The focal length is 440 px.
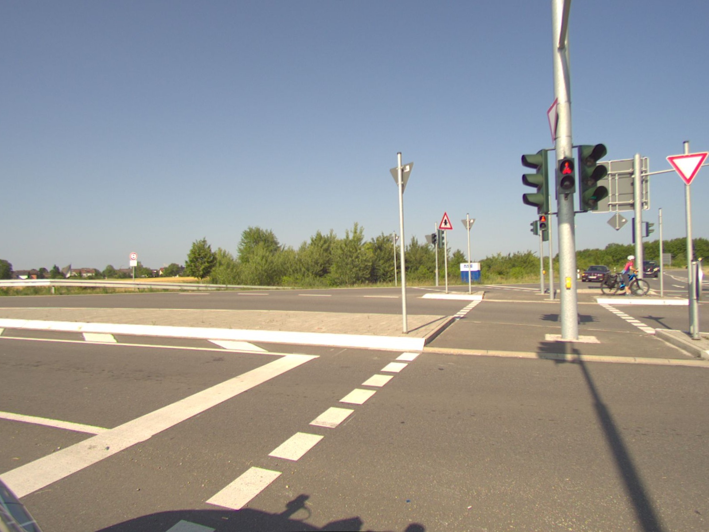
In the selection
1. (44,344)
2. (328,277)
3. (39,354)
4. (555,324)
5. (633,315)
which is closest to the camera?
(39,354)

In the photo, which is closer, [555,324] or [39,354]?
[39,354]

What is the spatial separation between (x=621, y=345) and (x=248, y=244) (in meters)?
70.7

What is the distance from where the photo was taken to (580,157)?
25.7 feet

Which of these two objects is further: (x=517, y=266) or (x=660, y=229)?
(x=517, y=266)

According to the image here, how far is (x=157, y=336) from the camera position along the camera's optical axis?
29.6ft

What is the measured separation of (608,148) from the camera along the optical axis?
781 centimetres

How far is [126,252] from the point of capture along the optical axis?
34.4 meters

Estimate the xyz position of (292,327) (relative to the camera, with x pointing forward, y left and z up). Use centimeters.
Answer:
(913, 128, -123)

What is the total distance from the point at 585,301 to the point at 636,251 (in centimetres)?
522

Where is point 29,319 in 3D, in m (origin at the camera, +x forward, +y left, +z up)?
(11.16, 8.36, -1.35)

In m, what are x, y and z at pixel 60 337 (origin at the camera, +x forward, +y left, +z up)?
(9.12, 6.19, -1.47)

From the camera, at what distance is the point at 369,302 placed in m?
16.7

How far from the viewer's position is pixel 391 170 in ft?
27.4

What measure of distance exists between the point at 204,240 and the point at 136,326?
30.9 m

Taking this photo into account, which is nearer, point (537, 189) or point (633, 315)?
point (537, 189)

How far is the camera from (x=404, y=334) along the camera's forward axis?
7.88 m

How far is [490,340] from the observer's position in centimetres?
799

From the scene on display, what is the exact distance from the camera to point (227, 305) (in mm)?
15754

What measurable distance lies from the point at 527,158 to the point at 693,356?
160 inches

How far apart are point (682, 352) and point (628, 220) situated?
1558cm

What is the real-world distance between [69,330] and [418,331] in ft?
26.3

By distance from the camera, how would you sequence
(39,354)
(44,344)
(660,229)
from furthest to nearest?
(660,229), (44,344), (39,354)
